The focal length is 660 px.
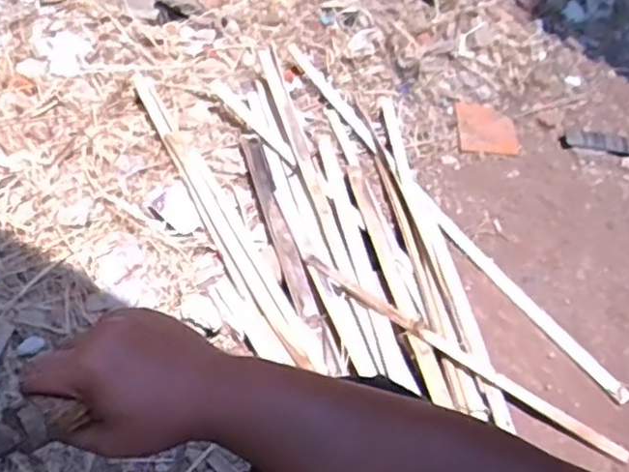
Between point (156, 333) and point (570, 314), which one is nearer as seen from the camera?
point (156, 333)

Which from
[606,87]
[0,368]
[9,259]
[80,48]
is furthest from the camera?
[606,87]

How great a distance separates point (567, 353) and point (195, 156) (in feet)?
2.312

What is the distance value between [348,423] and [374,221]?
0.762 meters

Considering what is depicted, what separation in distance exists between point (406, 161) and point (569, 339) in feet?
1.481

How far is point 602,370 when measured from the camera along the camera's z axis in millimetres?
1021

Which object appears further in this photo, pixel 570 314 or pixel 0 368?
pixel 570 314

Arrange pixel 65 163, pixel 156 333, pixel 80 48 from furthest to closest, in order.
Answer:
pixel 80 48 > pixel 65 163 > pixel 156 333

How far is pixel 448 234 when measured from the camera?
117.9 centimetres

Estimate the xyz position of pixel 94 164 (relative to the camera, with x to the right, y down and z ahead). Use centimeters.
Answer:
(-39.0, -12.6, 116.0)

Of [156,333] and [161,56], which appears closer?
[156,333]

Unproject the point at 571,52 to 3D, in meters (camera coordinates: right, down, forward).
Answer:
(0.660, -0.470, 1.683)

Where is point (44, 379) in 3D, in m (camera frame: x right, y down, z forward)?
(-0.165, 0.088, 0.401)

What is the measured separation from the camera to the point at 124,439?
0.410 metres

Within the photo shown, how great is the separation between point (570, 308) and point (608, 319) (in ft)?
0.229

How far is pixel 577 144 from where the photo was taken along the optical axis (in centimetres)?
139.3

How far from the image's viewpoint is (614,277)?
1173mm

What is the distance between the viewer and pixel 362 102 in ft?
4.537

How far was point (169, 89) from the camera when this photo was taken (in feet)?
4.225

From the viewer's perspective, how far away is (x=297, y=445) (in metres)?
0.399

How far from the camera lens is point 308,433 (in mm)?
401

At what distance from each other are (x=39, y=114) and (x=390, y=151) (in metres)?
0.678

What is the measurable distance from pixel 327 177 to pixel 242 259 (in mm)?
233
